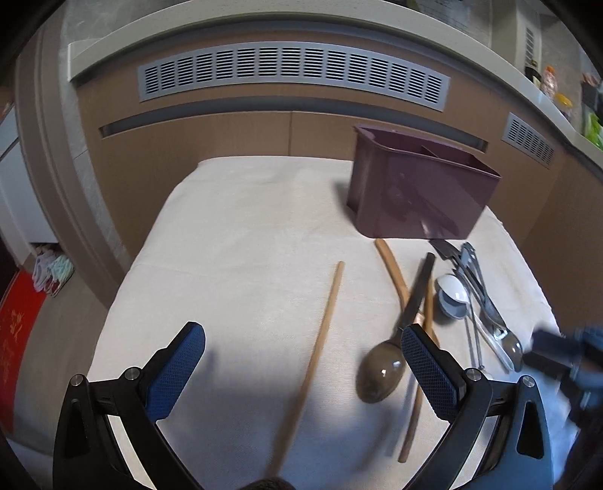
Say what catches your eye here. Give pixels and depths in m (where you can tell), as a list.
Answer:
- brown wooden wall (225, 139): 0.380 m
- worktop (241, 225): 0.253 m
- floor (53, 352)
- brown post (56, 150)
- smaller vent (530, 139)
- pale ledge (264, 6)

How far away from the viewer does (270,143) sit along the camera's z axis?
0.393 m

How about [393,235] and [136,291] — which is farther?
[393,235]

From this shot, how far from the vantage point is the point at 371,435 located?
0.373ft

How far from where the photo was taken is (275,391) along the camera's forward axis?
0.444 ft

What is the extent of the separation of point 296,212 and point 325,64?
0.876 ft

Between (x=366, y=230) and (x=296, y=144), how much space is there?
244 mm

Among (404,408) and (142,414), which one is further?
(404,408)

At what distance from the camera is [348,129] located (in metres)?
0.374

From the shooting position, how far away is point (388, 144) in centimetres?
24.4

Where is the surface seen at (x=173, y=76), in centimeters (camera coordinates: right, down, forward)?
(-23.2, -32.1, 27.5)

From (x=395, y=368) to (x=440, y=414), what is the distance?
0.091m

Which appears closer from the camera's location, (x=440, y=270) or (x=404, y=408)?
(x=404, y=408)

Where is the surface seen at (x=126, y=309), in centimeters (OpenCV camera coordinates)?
(-16.3, 5.1, 16.5)

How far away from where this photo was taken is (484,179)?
0.196 m

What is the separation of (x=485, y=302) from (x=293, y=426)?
22.5cm

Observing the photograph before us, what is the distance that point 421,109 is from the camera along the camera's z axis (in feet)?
1.086

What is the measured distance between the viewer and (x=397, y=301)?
194 millimetres
